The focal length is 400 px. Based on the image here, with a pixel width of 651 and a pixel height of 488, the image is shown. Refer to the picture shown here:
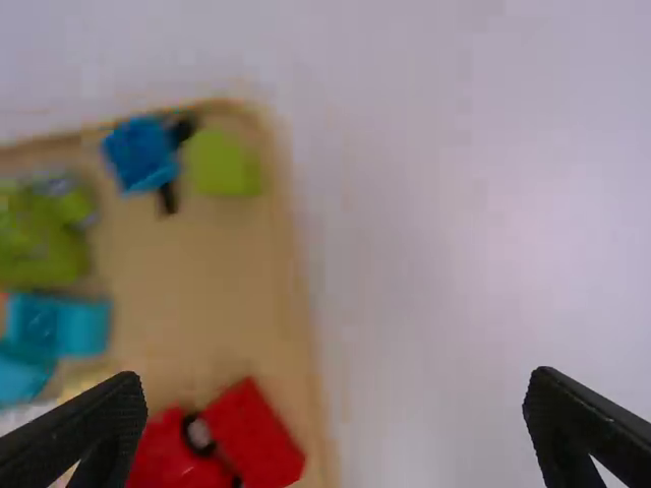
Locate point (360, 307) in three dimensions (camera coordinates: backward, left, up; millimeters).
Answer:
(-233, -15, -35)

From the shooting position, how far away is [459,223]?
0.22 meters

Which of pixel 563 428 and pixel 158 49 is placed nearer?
pixel 563 428

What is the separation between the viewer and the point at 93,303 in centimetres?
24.8

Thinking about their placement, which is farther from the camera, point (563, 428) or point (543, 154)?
point (543, 154)

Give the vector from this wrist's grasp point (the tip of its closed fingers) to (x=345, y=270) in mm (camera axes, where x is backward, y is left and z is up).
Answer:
(-136, -6, 21)

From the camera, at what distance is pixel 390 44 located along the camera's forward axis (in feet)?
0.70

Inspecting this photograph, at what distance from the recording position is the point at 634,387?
21.6 cm

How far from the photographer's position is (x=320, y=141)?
0.22 metres

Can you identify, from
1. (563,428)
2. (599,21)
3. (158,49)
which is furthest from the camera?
(158,49)

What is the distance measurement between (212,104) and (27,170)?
0.431ft

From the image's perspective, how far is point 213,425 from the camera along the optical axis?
0.23m

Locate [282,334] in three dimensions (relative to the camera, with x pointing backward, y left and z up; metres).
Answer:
(-0.239, 0.031, -0.052)

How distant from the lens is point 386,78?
0.704 ft

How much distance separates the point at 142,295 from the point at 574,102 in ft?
0.88

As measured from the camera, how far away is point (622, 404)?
21.8cm

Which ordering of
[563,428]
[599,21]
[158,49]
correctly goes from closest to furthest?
[563,428]
[599,21]
[158,49]

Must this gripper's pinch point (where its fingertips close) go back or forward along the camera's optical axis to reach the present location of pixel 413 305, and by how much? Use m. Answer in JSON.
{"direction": "forward", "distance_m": 0.133}

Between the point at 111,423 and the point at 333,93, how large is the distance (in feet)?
0.62

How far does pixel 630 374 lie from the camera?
21.6 centimetres

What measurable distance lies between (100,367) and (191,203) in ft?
0.42

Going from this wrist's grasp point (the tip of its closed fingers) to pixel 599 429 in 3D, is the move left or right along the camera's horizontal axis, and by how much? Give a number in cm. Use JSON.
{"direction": "right", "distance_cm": 4.6}

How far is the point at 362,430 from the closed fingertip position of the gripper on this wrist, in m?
0.17

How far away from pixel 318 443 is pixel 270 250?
0.403ft

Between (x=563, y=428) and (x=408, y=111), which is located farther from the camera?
(x=408, y=111)

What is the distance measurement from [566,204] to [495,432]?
13.6 cm

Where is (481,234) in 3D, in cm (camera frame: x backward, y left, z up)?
(-21.8, -8.1, 0.7)
